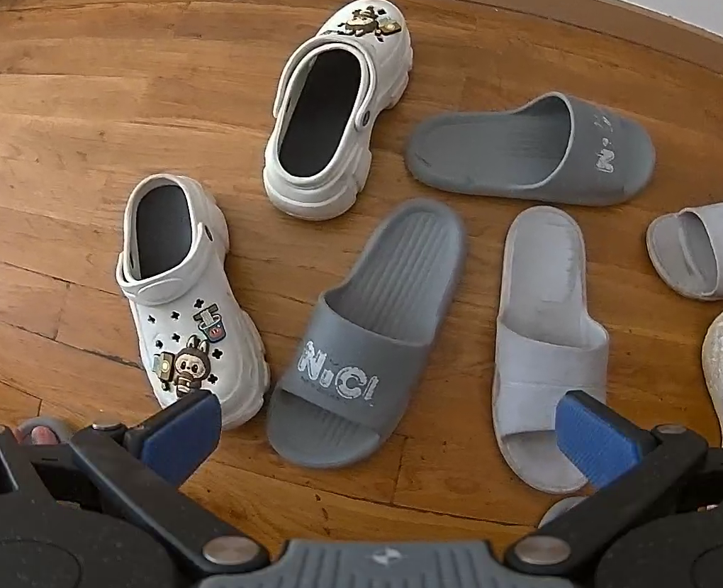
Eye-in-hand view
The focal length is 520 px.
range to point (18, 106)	54.2 centimeters
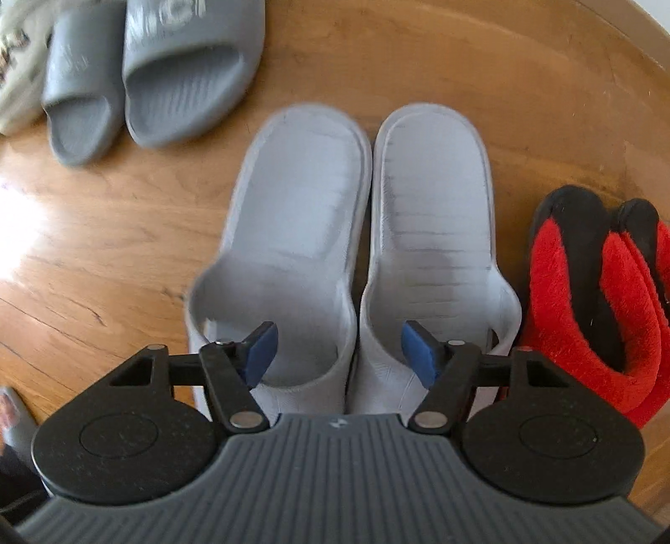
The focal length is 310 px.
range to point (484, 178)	19.0 centimeters
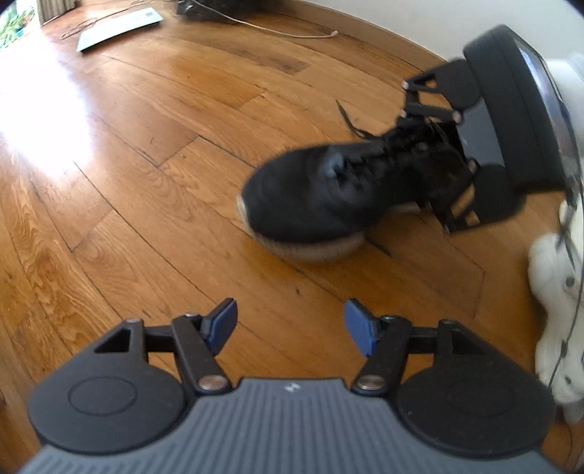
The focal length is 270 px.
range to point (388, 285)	23.7 centimeters
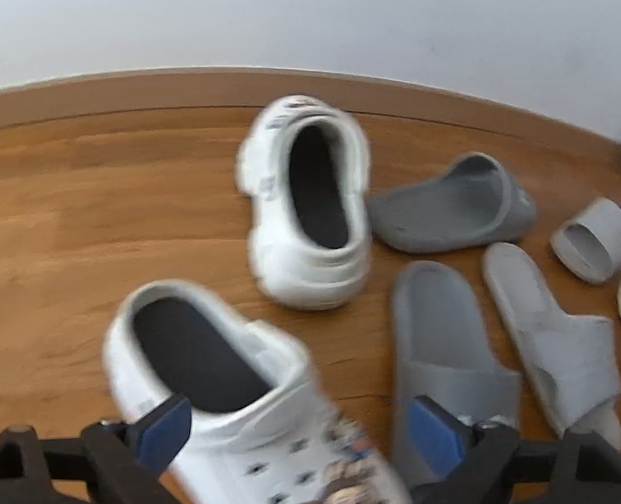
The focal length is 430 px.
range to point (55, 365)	26.5 centimeters
